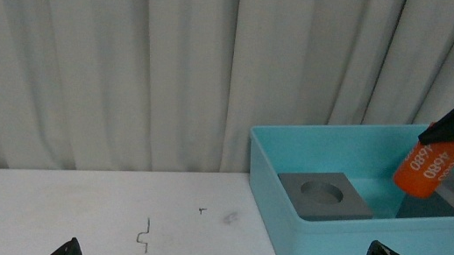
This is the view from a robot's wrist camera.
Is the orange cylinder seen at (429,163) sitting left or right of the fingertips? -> right
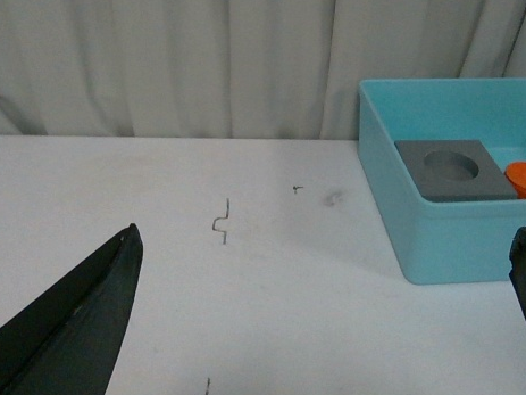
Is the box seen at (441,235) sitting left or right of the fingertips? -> right
